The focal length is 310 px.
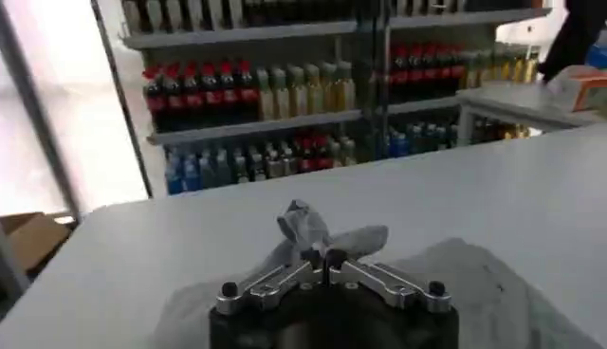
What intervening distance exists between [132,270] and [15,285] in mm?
866

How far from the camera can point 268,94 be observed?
1282 mm

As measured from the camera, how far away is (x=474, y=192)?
0.504 meters

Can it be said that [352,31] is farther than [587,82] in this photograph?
Yes

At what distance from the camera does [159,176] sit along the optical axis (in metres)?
1.509

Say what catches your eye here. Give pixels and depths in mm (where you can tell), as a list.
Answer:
- small tuft [303,226]
- grey fabric [475,284]: 298 mm

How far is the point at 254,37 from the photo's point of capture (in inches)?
47.45

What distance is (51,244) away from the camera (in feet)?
5.438

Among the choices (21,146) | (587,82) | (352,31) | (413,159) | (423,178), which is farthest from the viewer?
(21,146)

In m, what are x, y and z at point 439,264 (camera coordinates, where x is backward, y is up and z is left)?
(-0.341, -0.094, -0.148)

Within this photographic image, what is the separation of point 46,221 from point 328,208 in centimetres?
187.4

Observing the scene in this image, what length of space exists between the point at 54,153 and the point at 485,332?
6.969ft

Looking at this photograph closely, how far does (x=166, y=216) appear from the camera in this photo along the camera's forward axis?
49.6 centimetres

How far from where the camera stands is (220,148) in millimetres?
1452

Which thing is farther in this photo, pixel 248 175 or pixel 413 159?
pixel 248 175

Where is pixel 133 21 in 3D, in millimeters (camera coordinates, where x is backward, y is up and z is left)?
(-1108, 561, 612)

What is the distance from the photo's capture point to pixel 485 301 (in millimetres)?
281

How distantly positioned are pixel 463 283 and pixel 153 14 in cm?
126.7
